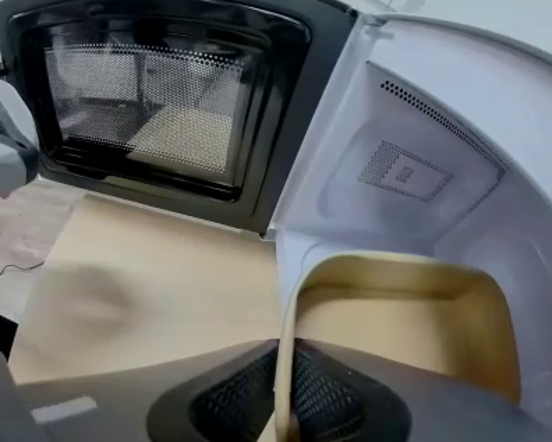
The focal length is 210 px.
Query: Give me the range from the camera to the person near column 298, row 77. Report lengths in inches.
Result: I can't see the person here.
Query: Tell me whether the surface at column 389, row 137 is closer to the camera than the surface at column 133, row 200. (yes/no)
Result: Yes
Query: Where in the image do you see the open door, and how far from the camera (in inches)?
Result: column 158, row 94, 6.3in
